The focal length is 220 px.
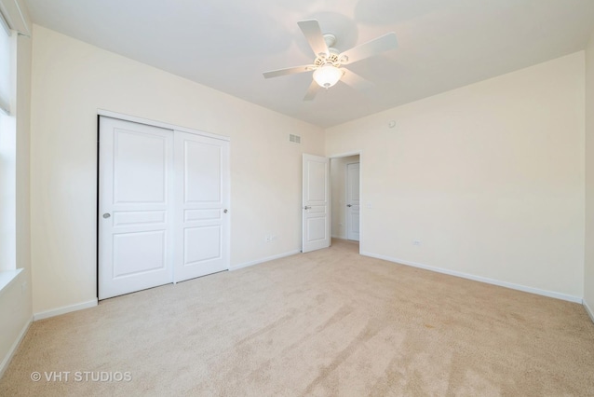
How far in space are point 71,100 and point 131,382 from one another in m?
2.69

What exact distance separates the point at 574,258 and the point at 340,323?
284cm

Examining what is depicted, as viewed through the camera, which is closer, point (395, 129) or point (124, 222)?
point (124, 222)

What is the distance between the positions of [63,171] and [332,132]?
4.43 m

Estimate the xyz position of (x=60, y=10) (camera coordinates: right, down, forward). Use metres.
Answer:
(-2.09, -1.66, 1.92)

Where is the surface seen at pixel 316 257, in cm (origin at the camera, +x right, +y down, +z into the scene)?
(37, 114, 418)

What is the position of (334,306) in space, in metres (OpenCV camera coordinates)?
(0.41, 1.16, 2.34)

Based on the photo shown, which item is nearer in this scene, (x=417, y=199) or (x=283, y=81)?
(x=283, y=81)

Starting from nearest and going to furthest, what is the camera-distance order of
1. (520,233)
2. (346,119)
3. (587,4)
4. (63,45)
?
(587,4) < (63,45) < (520,233) < (346,119)

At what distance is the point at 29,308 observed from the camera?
199 cm

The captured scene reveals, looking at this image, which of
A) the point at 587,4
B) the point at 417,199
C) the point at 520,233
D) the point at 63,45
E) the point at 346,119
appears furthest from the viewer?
the point at 346,119

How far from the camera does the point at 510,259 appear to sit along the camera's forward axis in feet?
9.28

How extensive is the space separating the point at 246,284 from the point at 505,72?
4386 millimetres

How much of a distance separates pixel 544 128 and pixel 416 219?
6.15ft

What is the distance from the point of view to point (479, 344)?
174 cm

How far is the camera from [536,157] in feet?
8.74

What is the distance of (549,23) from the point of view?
79.6 inches

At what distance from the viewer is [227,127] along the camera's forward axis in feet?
11.4

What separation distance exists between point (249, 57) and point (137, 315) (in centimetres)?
301

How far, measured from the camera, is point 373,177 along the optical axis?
13.9 feet

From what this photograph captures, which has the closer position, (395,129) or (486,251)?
(486,251)

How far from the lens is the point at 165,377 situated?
4.69 feet

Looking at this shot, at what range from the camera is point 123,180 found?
258cm
